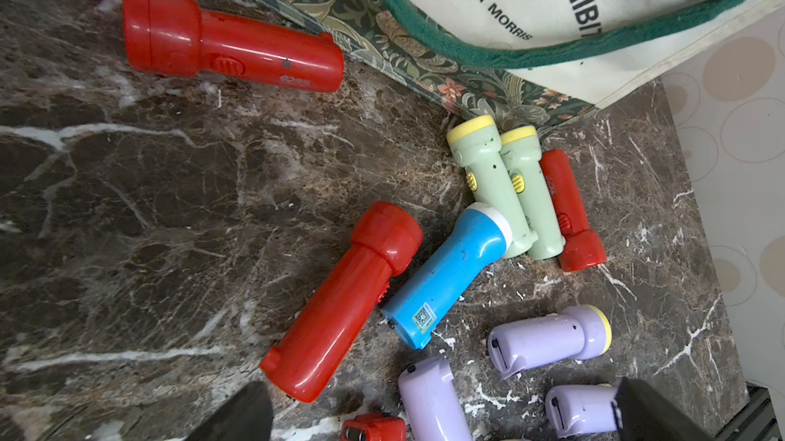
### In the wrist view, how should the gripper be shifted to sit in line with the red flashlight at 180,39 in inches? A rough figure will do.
6 to the left, 3 up

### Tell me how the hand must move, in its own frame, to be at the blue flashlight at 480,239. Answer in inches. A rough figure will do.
1 to the right, 2 down, 7 forward

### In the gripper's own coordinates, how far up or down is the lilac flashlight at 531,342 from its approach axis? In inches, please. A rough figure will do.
5 down

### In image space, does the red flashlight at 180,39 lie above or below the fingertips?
above

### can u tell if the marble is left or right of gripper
left

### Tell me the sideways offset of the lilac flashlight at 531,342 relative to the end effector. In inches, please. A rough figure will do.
3 to the right

